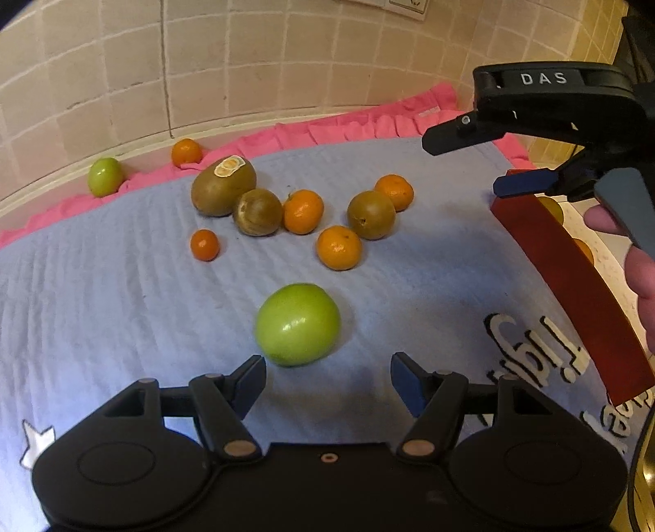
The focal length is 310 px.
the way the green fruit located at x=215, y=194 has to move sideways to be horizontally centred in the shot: right.
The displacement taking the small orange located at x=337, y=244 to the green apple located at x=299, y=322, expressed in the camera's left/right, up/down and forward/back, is 24 millimeters left, 52 millimeters down and 63 millimeters back.
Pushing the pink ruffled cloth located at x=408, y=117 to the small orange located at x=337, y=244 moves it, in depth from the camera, closer
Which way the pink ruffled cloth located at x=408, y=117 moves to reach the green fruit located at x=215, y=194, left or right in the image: left.
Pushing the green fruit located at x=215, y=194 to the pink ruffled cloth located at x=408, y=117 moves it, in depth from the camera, farther
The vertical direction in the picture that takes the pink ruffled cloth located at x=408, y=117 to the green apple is down.
